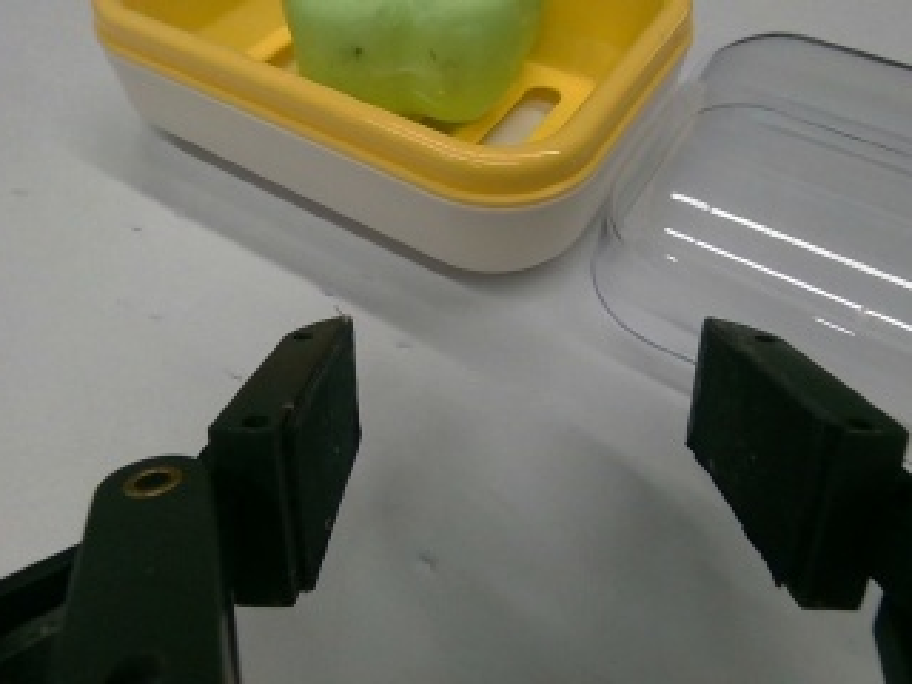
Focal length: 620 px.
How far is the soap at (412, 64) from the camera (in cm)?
14.3
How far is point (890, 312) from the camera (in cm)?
13.7
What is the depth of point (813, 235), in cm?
15.0
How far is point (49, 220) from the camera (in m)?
0.154
